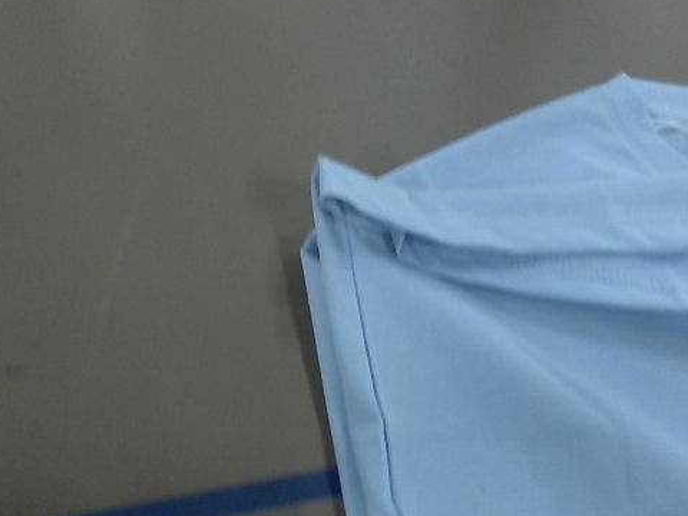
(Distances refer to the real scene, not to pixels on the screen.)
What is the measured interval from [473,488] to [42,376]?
0.158 metres

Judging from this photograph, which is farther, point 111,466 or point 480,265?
point 480,265

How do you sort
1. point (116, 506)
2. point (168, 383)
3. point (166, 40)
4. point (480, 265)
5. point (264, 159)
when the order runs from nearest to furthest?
1. point (116, 506)
2. point (168, 383)
3. point (480, 265)
4. point (264, 159)
5. point (166, 40)

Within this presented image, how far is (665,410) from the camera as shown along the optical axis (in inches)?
9.98

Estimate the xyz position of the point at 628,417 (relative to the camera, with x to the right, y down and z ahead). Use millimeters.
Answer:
(103, 58, 248)

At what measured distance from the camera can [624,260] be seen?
0.915 feet

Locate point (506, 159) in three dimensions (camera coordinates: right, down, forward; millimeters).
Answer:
(72, -44, 303)

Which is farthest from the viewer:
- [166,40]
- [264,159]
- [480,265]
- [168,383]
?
[166,40]

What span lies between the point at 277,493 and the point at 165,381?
5.6cm

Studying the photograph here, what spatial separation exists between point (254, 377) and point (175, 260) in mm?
58

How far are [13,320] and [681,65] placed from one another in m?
0.333

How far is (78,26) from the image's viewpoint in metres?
0.313

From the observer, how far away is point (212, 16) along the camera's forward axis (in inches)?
12.84

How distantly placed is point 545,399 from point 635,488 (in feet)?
0.135

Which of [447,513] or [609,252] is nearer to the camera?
[447,513]

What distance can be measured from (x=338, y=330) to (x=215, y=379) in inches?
1.93

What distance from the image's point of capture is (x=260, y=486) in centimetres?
22.7

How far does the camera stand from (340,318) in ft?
0.831

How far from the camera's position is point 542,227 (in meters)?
0.279

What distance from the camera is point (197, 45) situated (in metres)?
0.317

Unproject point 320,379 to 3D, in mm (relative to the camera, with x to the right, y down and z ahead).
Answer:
(-9, 45, 247)

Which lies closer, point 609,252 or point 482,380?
point 482,380

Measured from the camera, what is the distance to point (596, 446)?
0.242 meters
